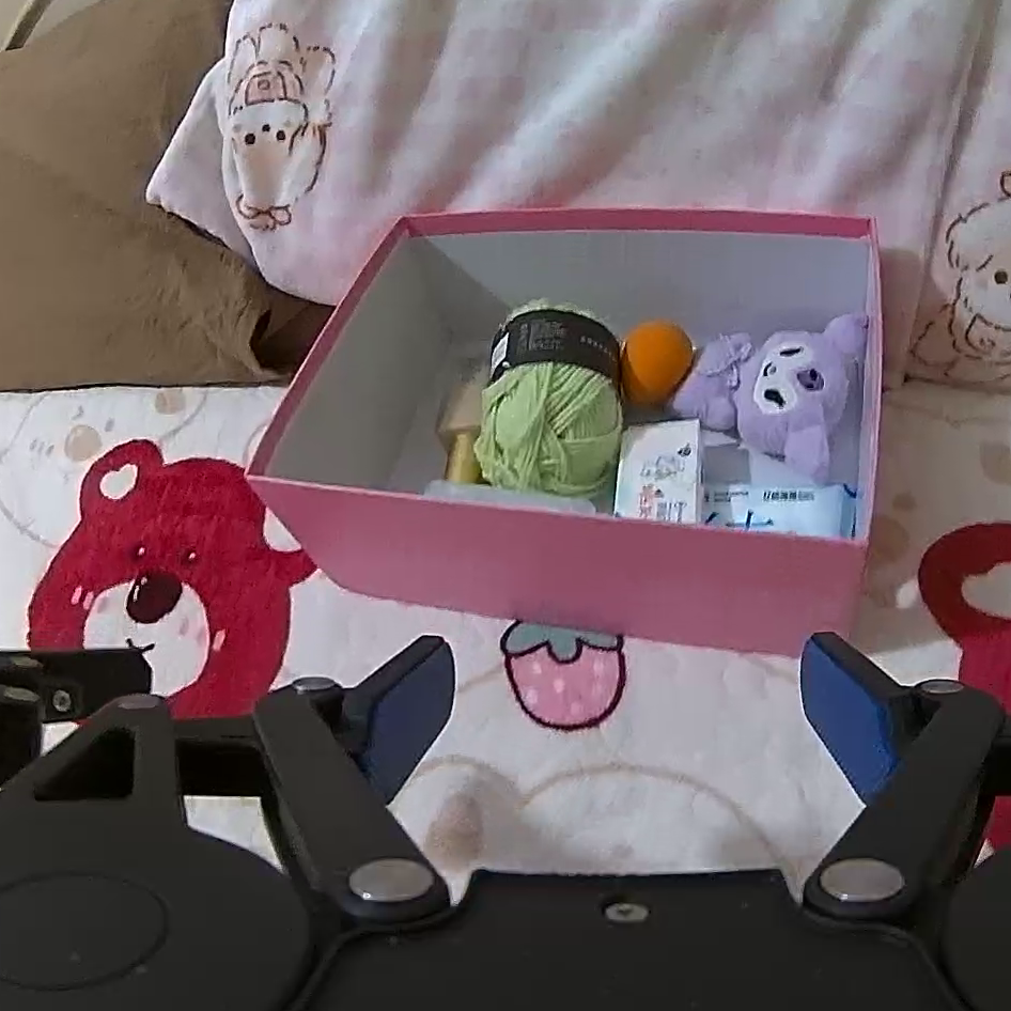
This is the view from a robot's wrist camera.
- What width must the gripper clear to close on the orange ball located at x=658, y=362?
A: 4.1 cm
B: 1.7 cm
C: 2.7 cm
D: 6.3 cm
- A
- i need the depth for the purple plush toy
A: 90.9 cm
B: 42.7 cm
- B
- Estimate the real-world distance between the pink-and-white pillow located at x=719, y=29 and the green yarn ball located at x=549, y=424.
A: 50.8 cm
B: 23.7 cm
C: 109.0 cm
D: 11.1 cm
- B
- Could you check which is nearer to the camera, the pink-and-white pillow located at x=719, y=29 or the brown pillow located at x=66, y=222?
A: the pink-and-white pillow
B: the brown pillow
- A
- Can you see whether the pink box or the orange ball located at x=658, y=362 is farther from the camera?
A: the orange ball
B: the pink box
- A
